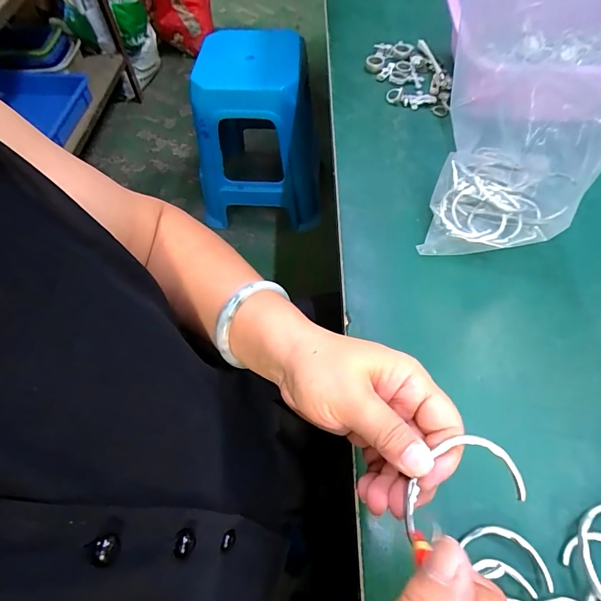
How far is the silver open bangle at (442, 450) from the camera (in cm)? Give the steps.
Edge pixels: (404, 520), (522, 476)
Physical span ≈ 6.4 cm
Span in pixels = √((522 − 404)² + (520 − 476)²) = 126 px
Focal length ≈ 380 px
Distance from the camera = focal length × physical span ÷ span in pixels = 380 × 6.4 ÷ 126 = 19.3 cm
